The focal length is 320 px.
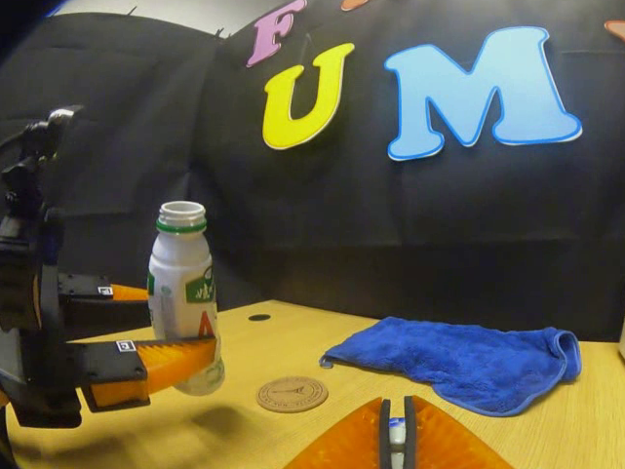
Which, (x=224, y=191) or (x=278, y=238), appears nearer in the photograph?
(x=278, y=238)

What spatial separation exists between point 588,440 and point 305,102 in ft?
2.888

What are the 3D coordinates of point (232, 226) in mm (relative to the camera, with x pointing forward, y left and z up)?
(920, 243, 30)

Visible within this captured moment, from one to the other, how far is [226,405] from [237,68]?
1136 millimetres

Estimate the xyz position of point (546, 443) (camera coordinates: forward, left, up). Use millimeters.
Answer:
(151, -190, -205)

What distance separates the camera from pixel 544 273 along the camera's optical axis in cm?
39.6

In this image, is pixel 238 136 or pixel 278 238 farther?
pixel 238 136

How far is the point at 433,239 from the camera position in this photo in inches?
20.73

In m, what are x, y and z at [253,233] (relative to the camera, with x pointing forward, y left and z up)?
(0.854, 0.166, 0.005)

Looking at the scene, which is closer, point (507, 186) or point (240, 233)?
point (507, 186)

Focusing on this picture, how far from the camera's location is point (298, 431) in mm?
255

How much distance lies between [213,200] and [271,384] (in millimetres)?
768

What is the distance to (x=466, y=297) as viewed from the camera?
49.0 centimetres

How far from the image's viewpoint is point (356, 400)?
311mm

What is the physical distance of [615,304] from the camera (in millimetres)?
308

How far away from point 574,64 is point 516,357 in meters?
0.590

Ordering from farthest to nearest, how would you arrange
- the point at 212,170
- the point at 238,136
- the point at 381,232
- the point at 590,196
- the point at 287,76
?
the point at 212,170 → the point at 238,136 → the point at 287,76 → the point at 381,232 → the point at 590,196

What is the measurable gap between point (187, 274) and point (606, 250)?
0.559 meters

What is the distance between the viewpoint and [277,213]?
789mm

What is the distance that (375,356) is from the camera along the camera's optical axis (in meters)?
0.393

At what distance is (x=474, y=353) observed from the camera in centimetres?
34.0

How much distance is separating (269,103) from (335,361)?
2.499 feet

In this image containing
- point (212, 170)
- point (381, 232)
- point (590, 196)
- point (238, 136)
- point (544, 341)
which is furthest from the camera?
point (212, 170)
